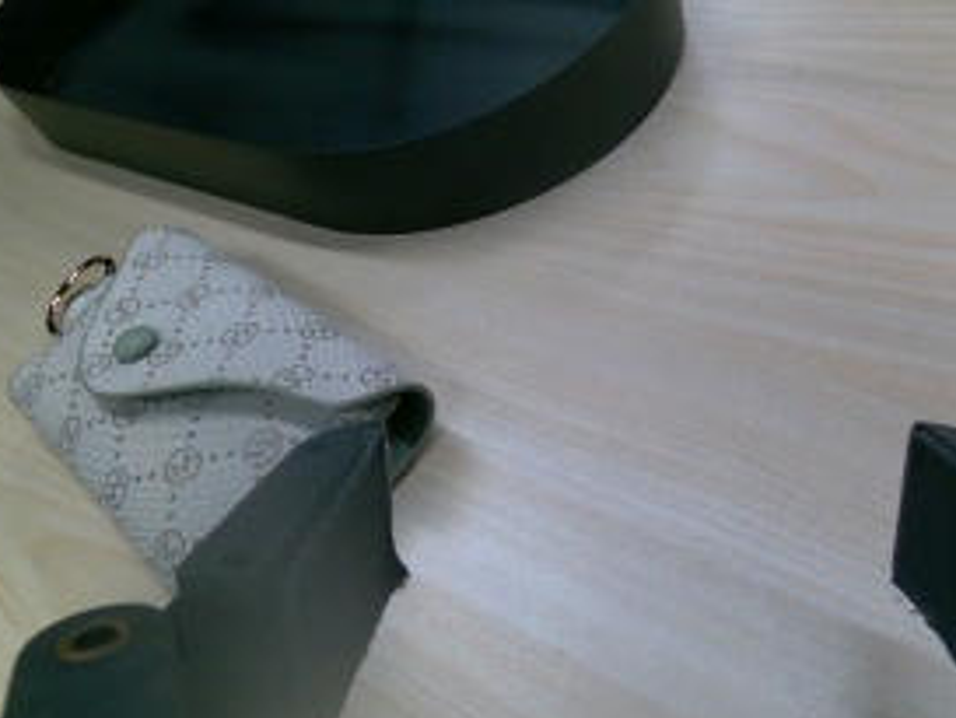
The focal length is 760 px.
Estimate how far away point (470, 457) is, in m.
0.169
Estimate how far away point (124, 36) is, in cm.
33.9
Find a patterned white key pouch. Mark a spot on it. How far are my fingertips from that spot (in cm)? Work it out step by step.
Where the fingertips would meet: at (636, 464), depth ≈ 11.2 cm
Patterned white key pouch: at (194, 373), depth ≈ 16.3 cm
Ahead = object depth - fingertip depth = 16.3 - 11.2 = 5.1 cm
Right of the fingertips ≈ -9.1 cm
Down from the fingertips ≈ -1.7 cm
Total distance = √(ahead² + right² + down²) = √(5.1² + (-9.1)² + (-1.7)²) = 10.6 cm
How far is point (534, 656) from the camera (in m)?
0.142
